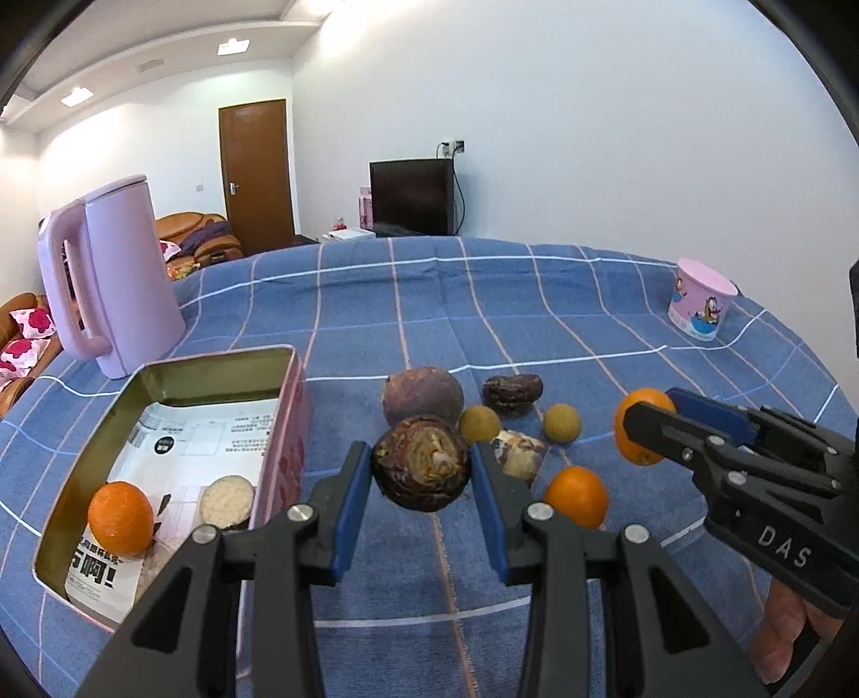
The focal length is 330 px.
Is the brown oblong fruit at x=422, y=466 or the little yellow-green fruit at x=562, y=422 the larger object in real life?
the brown oblong fruit
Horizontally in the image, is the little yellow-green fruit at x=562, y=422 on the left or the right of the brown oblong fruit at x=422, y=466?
right
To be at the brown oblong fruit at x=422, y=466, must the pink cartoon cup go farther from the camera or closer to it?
closer
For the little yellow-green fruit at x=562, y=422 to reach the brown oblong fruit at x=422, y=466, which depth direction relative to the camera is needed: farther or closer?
closer
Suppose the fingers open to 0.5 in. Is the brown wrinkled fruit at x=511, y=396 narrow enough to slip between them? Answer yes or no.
no
